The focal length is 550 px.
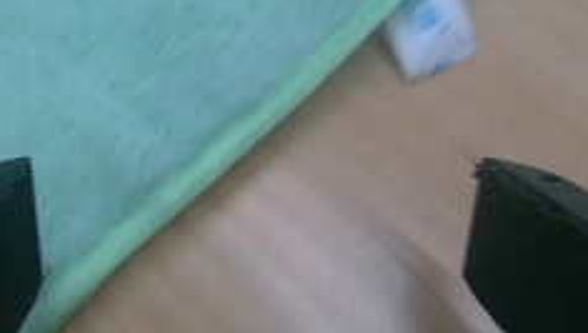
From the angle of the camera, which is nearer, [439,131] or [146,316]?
[146,316]

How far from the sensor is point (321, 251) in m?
0.124

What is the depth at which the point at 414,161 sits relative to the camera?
0.135 meters

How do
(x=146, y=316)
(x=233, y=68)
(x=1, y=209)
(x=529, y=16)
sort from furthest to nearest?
1. (x=529, y=16)
2. (x=233, y=68)
3. (x=146, y=316)
4. (x=1, y=209)

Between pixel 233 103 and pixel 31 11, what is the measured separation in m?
0.067

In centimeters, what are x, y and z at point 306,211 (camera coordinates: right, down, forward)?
(0.2, 1.0, 12.8)

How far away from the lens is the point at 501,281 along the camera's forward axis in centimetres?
9.1

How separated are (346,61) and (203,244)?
6.2 cm

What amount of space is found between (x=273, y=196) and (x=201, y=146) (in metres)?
0.021

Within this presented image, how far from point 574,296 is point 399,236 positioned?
0.050 m

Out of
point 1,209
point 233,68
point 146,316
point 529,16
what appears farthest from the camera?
point 529,16

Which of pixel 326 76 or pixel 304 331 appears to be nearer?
pixel 304 331

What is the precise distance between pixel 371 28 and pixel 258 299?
73mm

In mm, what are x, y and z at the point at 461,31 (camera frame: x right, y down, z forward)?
(42, -35, 148)

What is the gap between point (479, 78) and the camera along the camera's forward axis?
0.481 feet

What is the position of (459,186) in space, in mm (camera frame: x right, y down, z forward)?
(37, 5, 133)

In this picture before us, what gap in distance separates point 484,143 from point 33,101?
4.37 inches

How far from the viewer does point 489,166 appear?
9.4 centimetres

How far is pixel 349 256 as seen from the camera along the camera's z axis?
0.124m

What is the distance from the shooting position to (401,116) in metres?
0.141

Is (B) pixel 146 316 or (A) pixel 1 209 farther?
(B) pixel 146 316

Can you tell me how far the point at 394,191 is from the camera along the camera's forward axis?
13.1 centimetres

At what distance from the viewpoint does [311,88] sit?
0.136 meters
